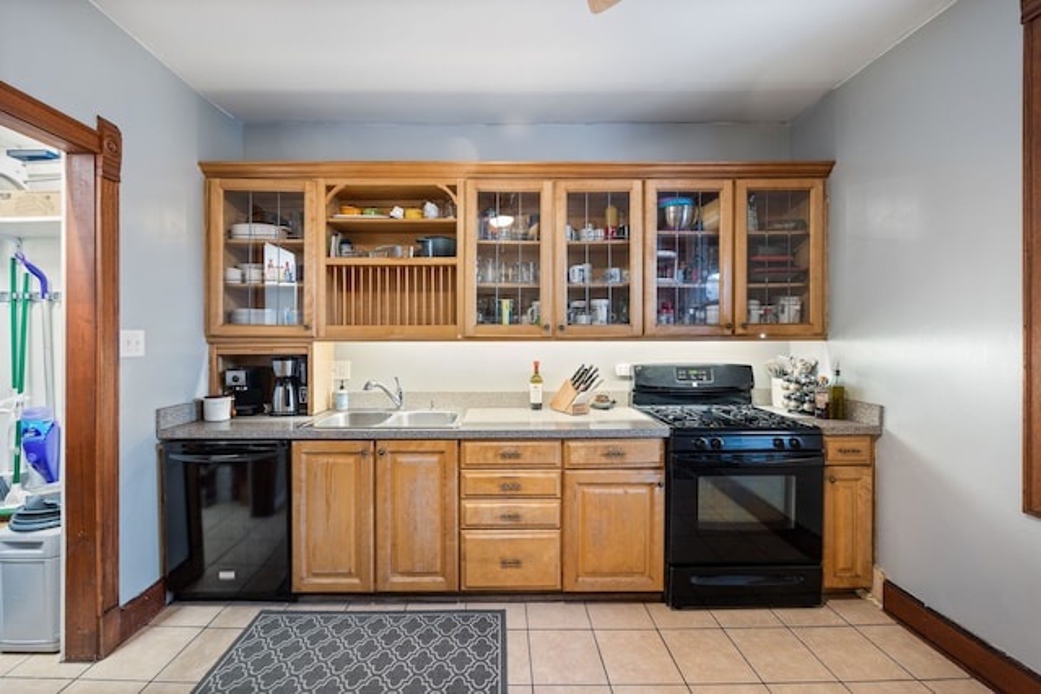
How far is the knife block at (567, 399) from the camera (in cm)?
288.3
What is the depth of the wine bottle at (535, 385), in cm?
299.8
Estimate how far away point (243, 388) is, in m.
2.811
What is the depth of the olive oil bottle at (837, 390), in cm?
261.7
